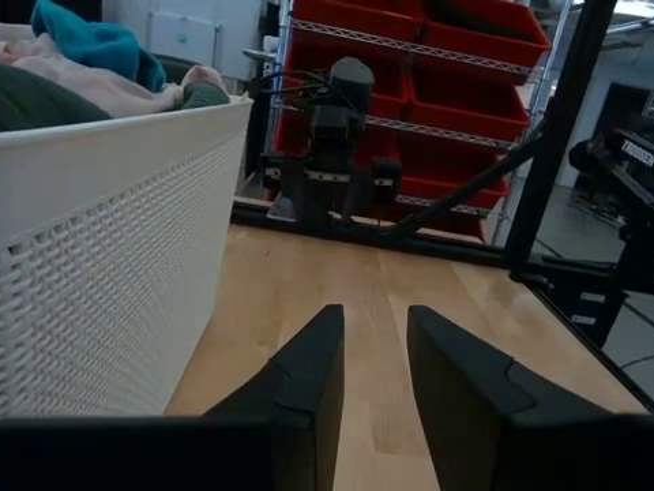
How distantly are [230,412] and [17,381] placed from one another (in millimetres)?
93

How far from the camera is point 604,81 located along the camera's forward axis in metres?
4.58

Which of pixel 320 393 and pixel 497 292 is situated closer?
pixel 320 393

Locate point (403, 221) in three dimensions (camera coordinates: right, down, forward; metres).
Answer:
(0.137, -0.042, 0.779)

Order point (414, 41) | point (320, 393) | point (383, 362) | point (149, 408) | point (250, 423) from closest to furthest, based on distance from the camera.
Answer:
point (250, 423), point (320, 393), point (149, 408), point (383, 362), point (414, 41)

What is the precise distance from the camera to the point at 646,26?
4.37 meters

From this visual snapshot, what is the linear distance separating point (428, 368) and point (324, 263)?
1.834ft

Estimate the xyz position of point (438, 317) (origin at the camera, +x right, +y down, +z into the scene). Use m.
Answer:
(0.024, 0.016, 0.095)

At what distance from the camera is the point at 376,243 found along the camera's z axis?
766 millimetres

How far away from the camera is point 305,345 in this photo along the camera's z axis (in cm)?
8.1

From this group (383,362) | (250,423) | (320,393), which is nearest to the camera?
(250,423)

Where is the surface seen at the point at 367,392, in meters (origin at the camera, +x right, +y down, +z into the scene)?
(0.035, 0.127, 0.380)

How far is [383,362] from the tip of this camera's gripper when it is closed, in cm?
33.6

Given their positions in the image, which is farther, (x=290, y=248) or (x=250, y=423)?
(x=290, y=248)

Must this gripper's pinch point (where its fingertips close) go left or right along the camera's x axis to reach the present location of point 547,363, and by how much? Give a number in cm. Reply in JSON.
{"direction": "right", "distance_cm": 23.3}

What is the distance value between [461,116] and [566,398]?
2.29m

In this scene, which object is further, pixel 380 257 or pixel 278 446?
pixel 380 257

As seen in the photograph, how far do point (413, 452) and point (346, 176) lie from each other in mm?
363

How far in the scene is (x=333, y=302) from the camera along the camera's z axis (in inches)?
21.03

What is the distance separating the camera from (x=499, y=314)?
58.4 cm

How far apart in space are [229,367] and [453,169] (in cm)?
214.0

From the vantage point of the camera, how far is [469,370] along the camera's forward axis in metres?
0.07

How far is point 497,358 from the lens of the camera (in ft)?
0.25

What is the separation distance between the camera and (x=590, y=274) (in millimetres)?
776

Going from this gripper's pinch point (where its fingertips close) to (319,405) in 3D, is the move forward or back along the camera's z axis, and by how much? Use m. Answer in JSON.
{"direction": "back", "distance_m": 0.048}

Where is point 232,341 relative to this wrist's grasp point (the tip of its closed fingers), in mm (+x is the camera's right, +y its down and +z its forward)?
(-102, 71, 309)

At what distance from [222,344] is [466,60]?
2104mm
